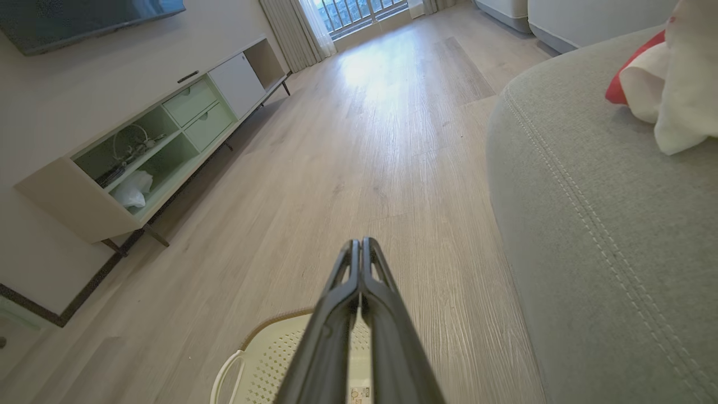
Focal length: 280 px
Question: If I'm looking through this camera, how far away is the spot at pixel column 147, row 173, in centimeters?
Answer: 140.8 cm

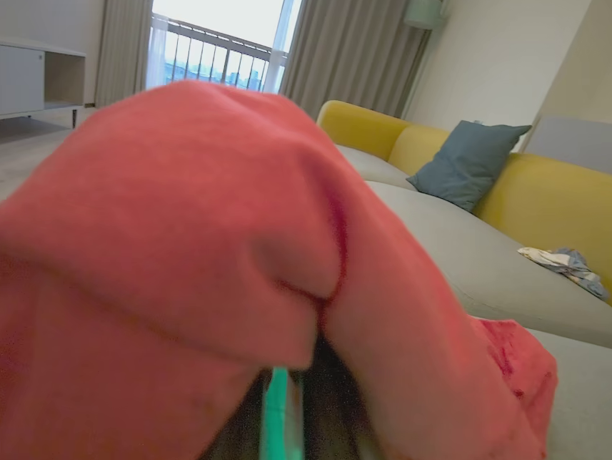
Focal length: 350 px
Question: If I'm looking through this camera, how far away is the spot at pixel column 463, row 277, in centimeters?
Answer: 82.7 cm

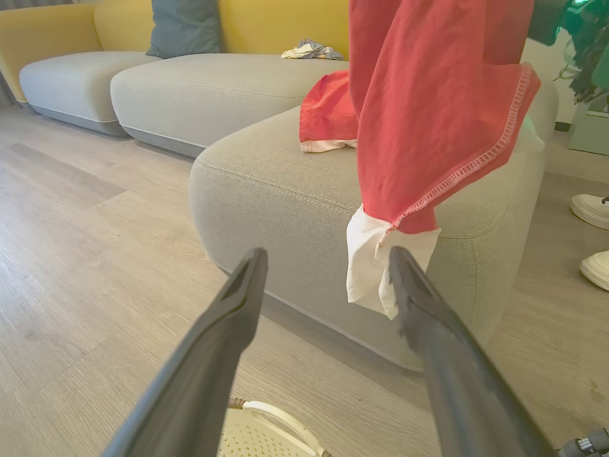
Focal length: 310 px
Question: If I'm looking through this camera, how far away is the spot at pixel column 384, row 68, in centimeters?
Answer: 17.6 cm

